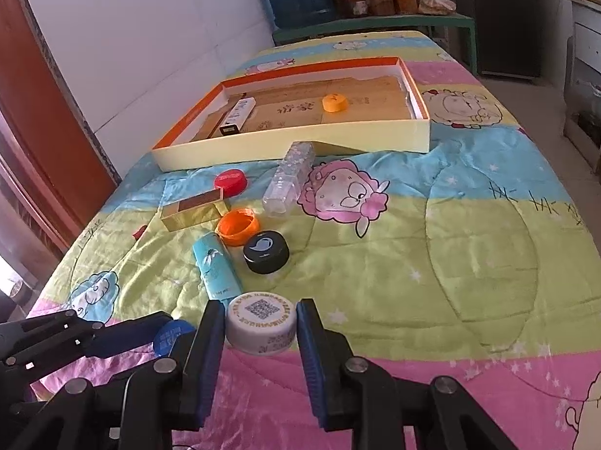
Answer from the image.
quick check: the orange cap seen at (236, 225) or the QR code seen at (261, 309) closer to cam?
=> the QR code
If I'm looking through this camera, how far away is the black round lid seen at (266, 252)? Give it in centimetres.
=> roughly 19.4 cm
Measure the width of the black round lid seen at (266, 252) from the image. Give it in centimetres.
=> roughly 2.9 cm
